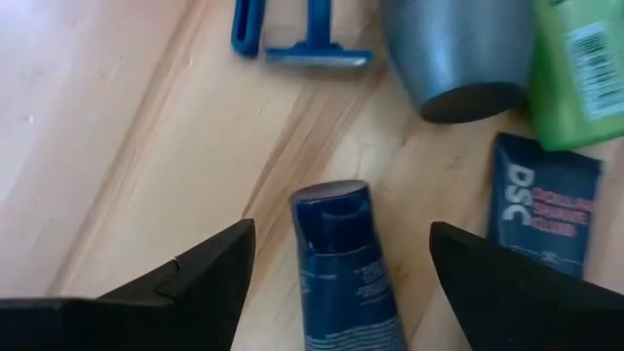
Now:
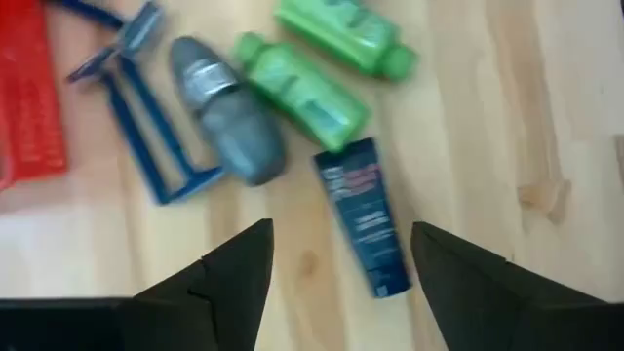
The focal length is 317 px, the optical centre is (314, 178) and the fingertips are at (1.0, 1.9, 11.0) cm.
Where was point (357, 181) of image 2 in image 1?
[552, 211]
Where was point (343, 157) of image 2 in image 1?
[544, 161]
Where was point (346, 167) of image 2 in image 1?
[542, 179]
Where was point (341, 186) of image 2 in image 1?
[525, 203]
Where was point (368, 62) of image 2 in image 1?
out of view
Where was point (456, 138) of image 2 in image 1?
out of view
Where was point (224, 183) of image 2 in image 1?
[354, 81]
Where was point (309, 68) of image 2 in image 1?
out of view
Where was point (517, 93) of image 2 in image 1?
out of view
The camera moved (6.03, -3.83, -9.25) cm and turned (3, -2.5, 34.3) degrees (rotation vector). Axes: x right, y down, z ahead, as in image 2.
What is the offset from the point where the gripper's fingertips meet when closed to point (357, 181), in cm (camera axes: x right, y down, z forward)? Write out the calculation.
In image 1: (552, 211)
Lens distortion: small
With the camera's turn undone = (552, 211) rotated by (-3, 2.5, -34.3) degrees = (554, 80)
Disparity in x = 554 - 357 = 197 px
Pixels from centre = 554 - 314 = 240 px
Depth = (focal length * move right - pixels from centre * move ahead) / disparity = (317 * 6.03 - 240 * (-9.25)) / 197 = (1911.51 - (-2220)) / 197 = 4131.51 / 197 = 21.0 cm
Right of the camera = (x - centre x) * depth / focal length = (357 - 314) * 21.0 / 317 = 2.8 cm
Down from the camera = (y - centre y) * depth / focal length = (181 - 178) * 21.0 / 317 = 0.2 cm
Offset = (right, down, depth) - fingertips = (2.8, 0.2, 21.0) - (1.0, 1.9, 11.0) = (1.8, -1.7, 10.0) cm
If I closed now, would that point be between the fingertips? no
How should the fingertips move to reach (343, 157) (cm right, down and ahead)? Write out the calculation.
In image 1: (544, 161)
Lens distortion: small
With the camera's turn undone = (544, 161) rotated by (-3, 2.5, -34.3) degrees = (516, 43)
Disparity in x = 516 - 343 = 173 px
Pixels from centre = 516 - 314 = 202 px
Depth = (focal length * move right - pixels from centre * move ahead) / disparity = (317 * 6.03 - 202 * (-9.25)) / 173 = (1911.51 - (-1868.5)) / 173 = 3780.01 / 173 = 21.8 cm
Right of the camera = (x - centre x) * depth / focal length = (343 - 314) * 21.8 / 317 = 2.0 cm
Down from the camera = (y - centre y) * depth / focal length = (157 - 178) * 21.8 / 317 = -1.4 cm
Offset = (right, down, depth) - fingertips = (2.0, -1.4, 21.8) - (1.0, 1.9, 11.0) = (1.0, -3.3, 10.8) cm
If I closed now, would that point be between the fingertips? no
